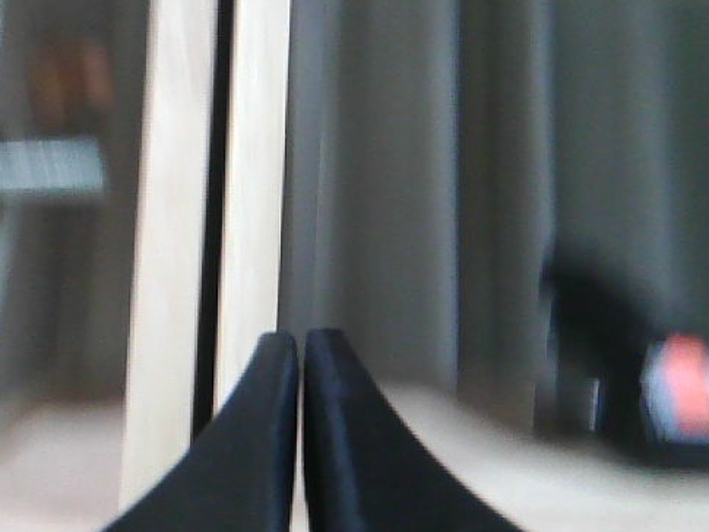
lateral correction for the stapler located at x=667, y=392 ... Right.
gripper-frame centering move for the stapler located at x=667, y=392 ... Right 14.5 centimeters, then down 10.3 centimeters.
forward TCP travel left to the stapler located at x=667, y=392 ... 13.1 centimeters.
